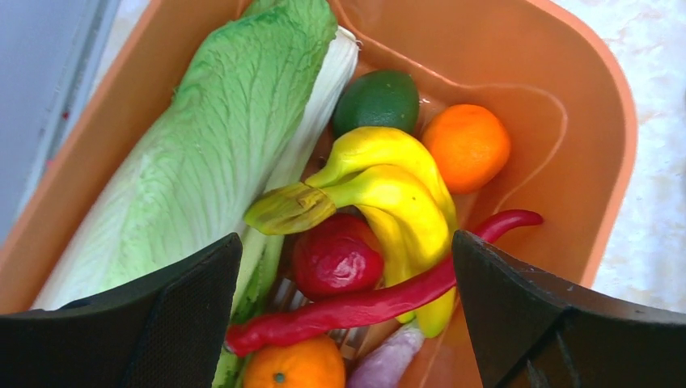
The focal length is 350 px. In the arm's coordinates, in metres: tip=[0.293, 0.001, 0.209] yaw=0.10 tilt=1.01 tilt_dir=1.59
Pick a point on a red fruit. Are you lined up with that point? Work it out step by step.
Red fruit: at (336, 258)
Spot straight below the gripper: (330, 240)
Gap right in the image ≈ 0.004 m
Gap up in the image ≈ -0.013 m
Image right, in the arm's axes = (cos(yaw), sin(yaw)) = (cos(0.10), sin(0.10)) = (0.995, 0.100)
Image up, in the arm's axes = (-sin(yaw), cos(yaw)) = (-0.100, 0.995)
Move = gap right * image right + gap up * image up = 0.004 * (0.995, 0.100) + (-0.013) * (-0.100, 0.995) = (0.005, -0.013) m
Target = tip + move = (0.293, 0.001) + (0.005, -0.013) = (0.298, -0.012) m
Distance to move = sqrt(0.005^2 + (-0.013)^2) = 0.014 m
Lined up (within 0.02 m)? 0.014 < 0.02, so yes
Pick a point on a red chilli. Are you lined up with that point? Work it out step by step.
Red chilli: at (380, 303)
Spot straight below the gripper: (330, 240)
Gap right in the image ≈ 0.035 m
Gap up in the image ≈ -0.044 m
Image right, in the arm's axes = (cos(yaw), sin(yaw)) = (cos(0.10), sin(0.10)) = (0.995, 0.100)
Image up, in the arm's axes = (-sin(yaw), cos(yaw)) = (-0.100, 0.995)
Move = gap right * image right + gap up * image up = 0.035 * (0.995, 0.100) + (-0.044) * (-0.100, 0.995) = (0.039, -0.040) m
Target = tip + move = (0.293, 0.001) + (0.039, -0.040) = (0.332, -0.039) m
Distance to move = sqrt(0.039^2 + (-0.040)^2) = 0.056 m
Lined up (within 0.02 m)? 0.056 >= 0.02, so no
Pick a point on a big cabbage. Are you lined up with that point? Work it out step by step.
Big cabbage: at (218, 137)
Spot straight below the gripper: (330, 240)
Gap right in the image ≈ -0.067 m
Gap up in the image ≈ 0.055 m
Image right, in the arm's axes = (cos(yaw), sin(yaw)) = (cos(0.10), sin(0.10)) = (0.995, 0.100)
Image up, in the arm's axes = (-sin(yaw), cos(yaw)) = (-0.100, 0.995)
Move = gap right * image right + gap up * image up = -0.067 * (0.995, 0.100) + 0.055 * (-0.100, 0.995) = (-0.072, 0.048) m
Target = tip + move = (0.293, 0.001) + (-0.072, 0.048) = (0.221, 0.049) m
Distance to move = sqrt((-0.072)^2 + 0.048^2) = 0.087 m
Lined up (within 0.02 m)? 0.087 >= 0.02, so no
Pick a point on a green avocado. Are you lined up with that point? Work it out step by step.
Green avocado: at (379, 99)
Spot straight below the gripper: (330, 240)
Gap right in the image ≈ 0.037 m
Gap up in the image ≈ 0.109 m
Image right, in the arm's axes = (cos(yaw), sin(yaw)) = (cos(0.10), sin(0.10)) = (0.995, 0.100)
Image up, in the arm's axes = (-sin(yaw), cos(yaw)) = (-0.100, 0.995)
Move = gap right * image right + gap up * image up = 0.037 * (0.995, 0.100) + 0.109 * (-0.100, 0.995) = (0.026, 0.112) m
Target = tip + move = (0.293, 0.001) + (0.026, 0.112) = (0.319, 0.113) m
Distance to move = sqrt(0.026^2 + 0.112^2) = 0.115 m
Lined up (within 0.02 m)? 0.115 >= 0.02, so no
